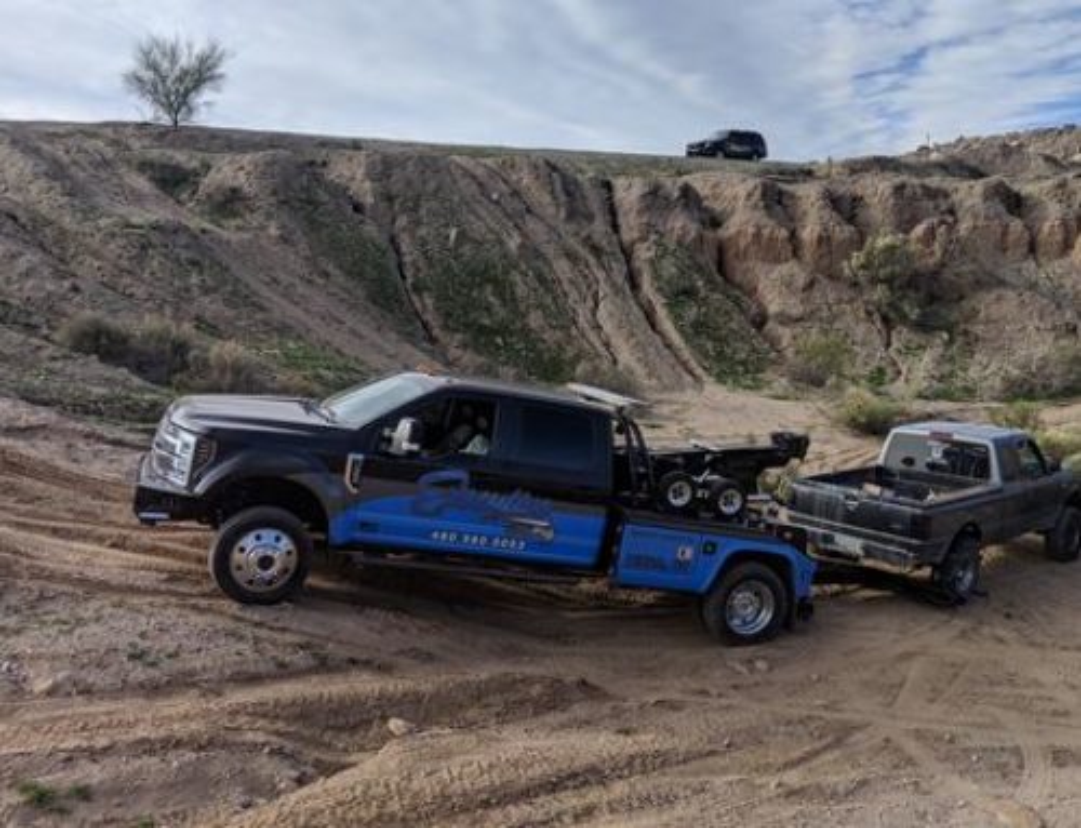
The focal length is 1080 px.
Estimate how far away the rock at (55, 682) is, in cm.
606.6
